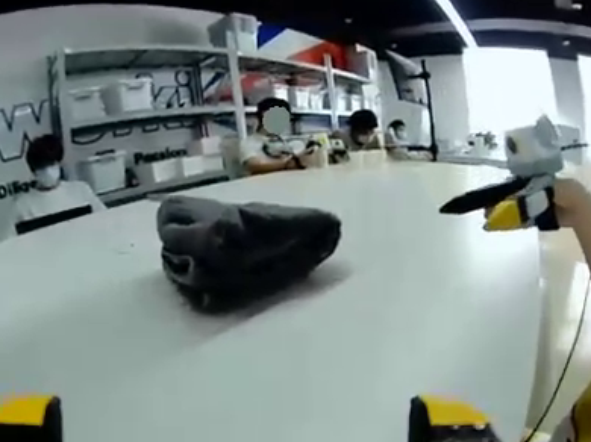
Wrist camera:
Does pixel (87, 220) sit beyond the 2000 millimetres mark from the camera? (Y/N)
N
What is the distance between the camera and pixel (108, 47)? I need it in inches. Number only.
75.3
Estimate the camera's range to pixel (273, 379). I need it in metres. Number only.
0.203
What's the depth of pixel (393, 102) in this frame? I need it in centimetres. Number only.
540.8
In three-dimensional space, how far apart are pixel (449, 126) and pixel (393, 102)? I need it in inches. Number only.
46.0
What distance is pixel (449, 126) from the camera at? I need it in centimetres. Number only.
539.3
